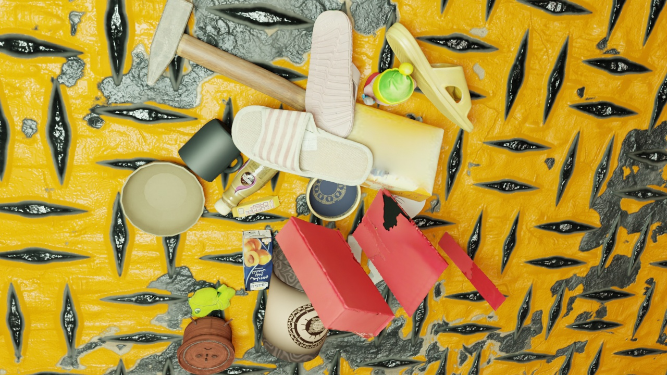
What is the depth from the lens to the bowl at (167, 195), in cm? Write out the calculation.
Edges: (120, 199), (204, 199)
Physical size parallel to the image plane ≈ 16.4 cm
Apparent size = 204 - 120 = 84 px
Focal length ≈ 480 px
Distance from the camera = focal length · physical size / apparent size = 480 · 16.4 / 84 = 93.7 cm
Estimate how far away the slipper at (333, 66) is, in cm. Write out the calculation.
Edges: (342, 11), (328, 132)
Physical size parallel to the image plane ≈ 23.1 cm
Apparent size = √((342 - 328)² + (132 - 11)²) = 122 px
Distance from the camera = focal length · physical size / apparent size = 480 · 23.1 / 122 = 90.9 cm
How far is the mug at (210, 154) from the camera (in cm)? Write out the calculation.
Edges: (180, 158), (230, 132)
Physical size parallel to the image plane ≈ 10.7 cm
Apparent size = √((230 - 180)² + (158 - 132)²) = 56 px
Distance from the camera = focal length · physical size / apparent size = 480 · 10.7 / 56 = 91.7 cm
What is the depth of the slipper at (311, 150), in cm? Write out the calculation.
Edges: (232, 127), (373, 160)
Physical size parallel to the image plane ≈ 25.8 cm
Apparent size = √((373 - 232)² + (160 - 127)²) = 145 px
Distance from the camera = focal length · physical size / apparent size = 480 · 25.8 / 145 = 85.4 cm
